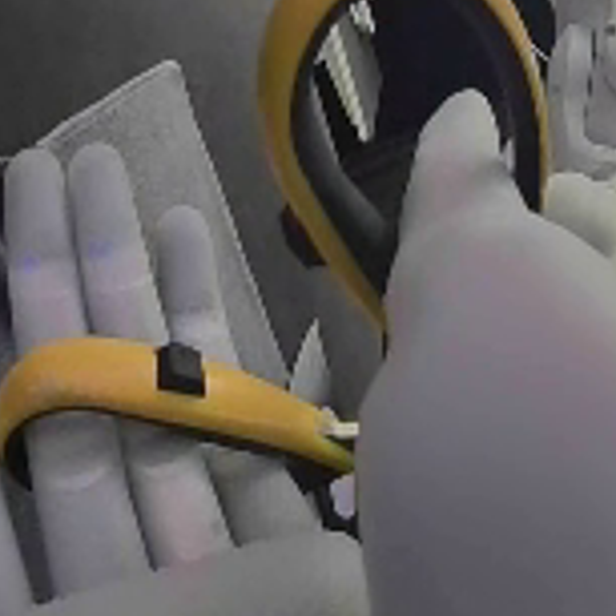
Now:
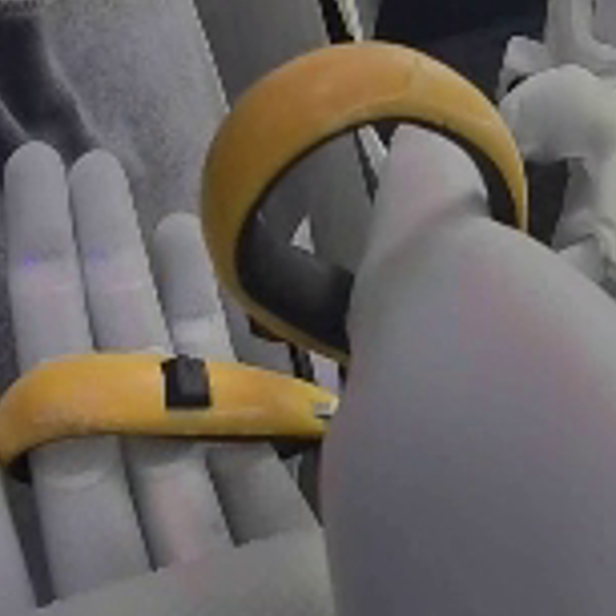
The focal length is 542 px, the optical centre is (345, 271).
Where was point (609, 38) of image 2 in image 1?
[603, 138]
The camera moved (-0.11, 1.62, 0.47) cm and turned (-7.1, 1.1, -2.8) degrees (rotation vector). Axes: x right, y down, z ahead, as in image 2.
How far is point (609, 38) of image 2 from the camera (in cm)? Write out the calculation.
Same point in image 1: (603, 138)
Lens distortion: too large to triangulate
Depth by eye ≈ 26.6 cm
